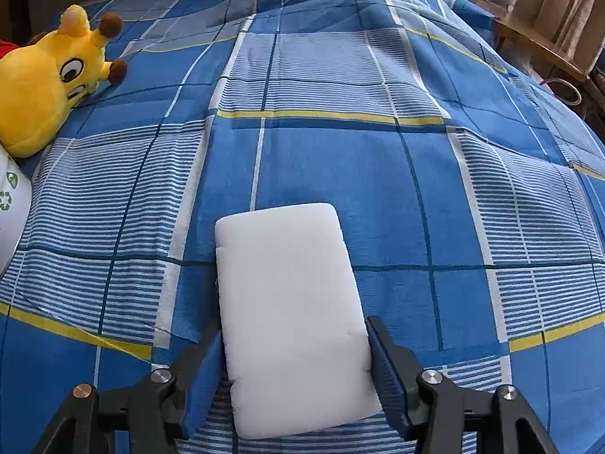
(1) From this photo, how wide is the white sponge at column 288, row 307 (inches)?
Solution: 2.2 in
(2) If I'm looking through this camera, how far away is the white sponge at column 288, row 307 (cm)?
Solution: 10.6 cm
